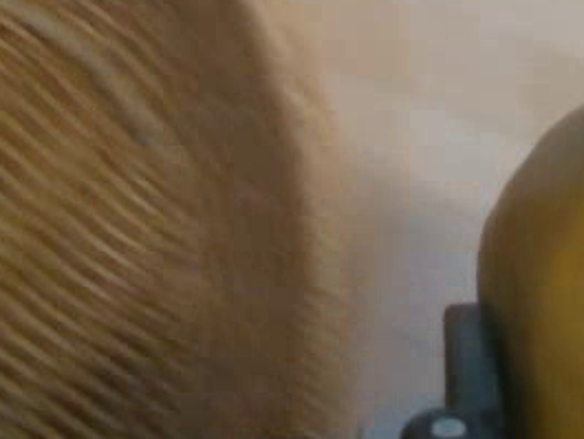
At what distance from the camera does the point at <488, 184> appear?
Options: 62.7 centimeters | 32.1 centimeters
32.1 centimeters
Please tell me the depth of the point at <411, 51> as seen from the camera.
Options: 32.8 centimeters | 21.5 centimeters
32.8 centimeters
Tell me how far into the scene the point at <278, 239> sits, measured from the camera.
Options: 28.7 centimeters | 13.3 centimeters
28.7 centimeters
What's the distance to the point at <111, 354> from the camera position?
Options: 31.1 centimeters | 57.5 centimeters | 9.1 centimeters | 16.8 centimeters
31.1 centimeters
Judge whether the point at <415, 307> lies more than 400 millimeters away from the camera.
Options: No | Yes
No
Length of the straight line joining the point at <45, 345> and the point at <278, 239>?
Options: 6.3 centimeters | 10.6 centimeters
6.3 centimeters
